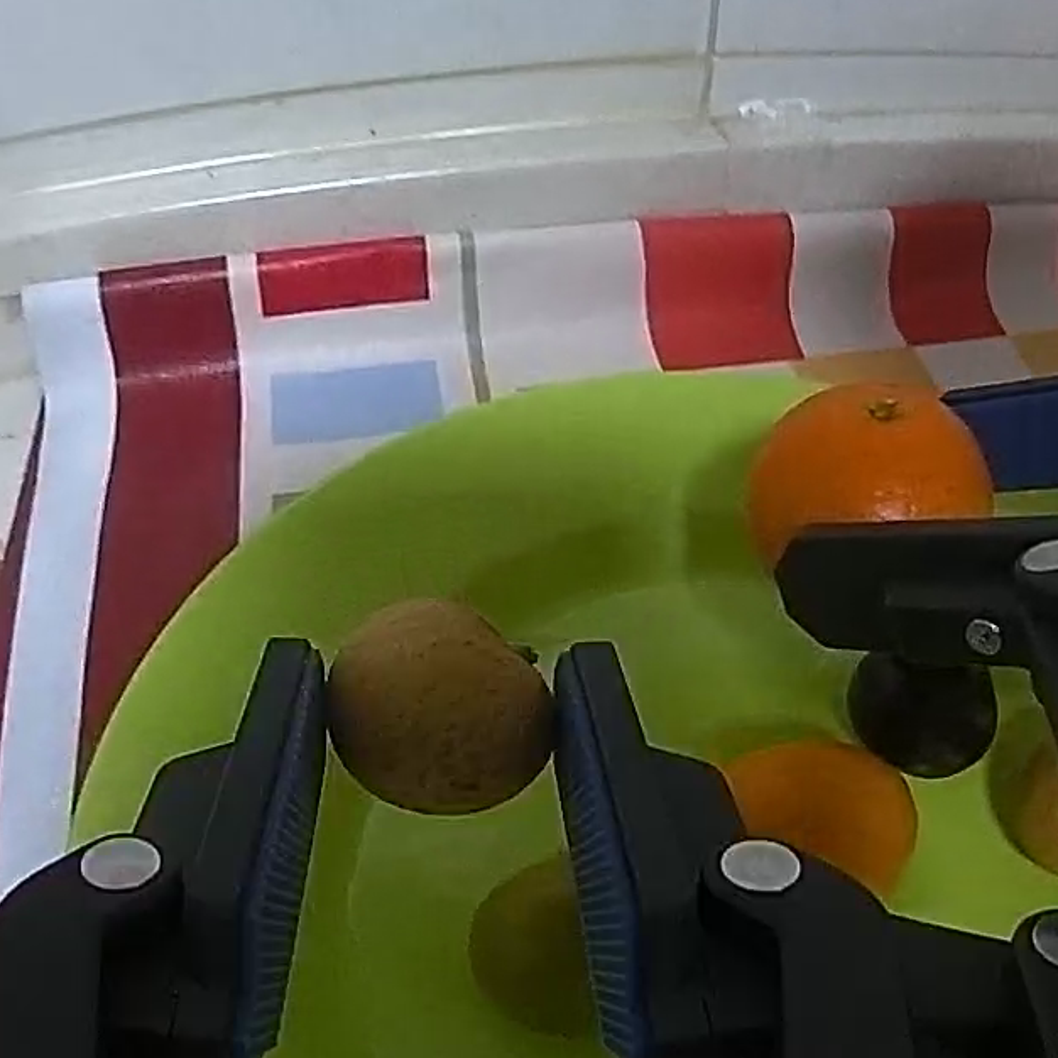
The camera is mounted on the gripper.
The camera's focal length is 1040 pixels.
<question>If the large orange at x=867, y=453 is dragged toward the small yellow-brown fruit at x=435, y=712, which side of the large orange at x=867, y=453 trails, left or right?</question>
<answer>right</answer>
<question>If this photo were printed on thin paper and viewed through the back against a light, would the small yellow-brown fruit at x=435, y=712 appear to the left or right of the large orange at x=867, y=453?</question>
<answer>right</answer>
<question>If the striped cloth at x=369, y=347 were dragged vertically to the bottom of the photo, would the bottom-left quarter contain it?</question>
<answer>yes</answer>
